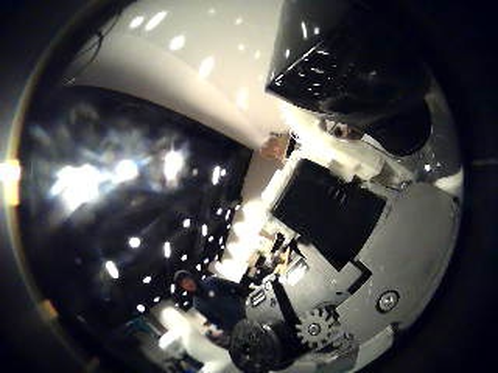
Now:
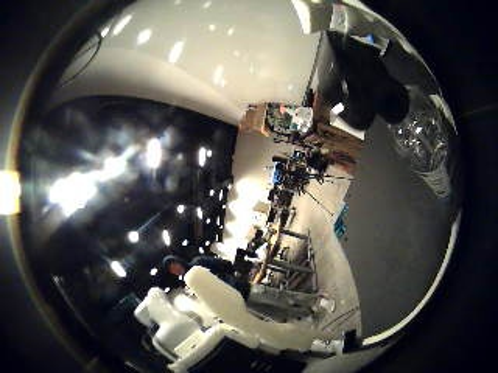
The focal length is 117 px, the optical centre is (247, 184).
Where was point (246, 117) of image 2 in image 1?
[268, 144]
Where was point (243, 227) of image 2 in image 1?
[245, 251]
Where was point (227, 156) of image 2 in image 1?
[240, 178]
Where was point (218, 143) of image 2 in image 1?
[233, 165]
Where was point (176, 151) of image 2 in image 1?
[189, 164]
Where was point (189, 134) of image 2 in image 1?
[204, 150]
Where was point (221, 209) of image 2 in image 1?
[226, 228]
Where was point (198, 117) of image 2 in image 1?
[217, 136]
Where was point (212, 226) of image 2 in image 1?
[214, 244]
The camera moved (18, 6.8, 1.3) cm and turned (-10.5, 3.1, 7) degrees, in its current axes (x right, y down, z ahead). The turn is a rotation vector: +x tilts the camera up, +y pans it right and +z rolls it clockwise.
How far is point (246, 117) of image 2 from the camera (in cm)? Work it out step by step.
Same point in image 1: (268, 144)
Lens distortion: too large to triangulate
Depth by eye: about 198.1 cm
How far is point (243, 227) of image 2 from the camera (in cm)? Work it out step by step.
Same point in image 1: (245, 251)
Lens distortion: too large to triangulate
Depth by eye: about 676.6 cm
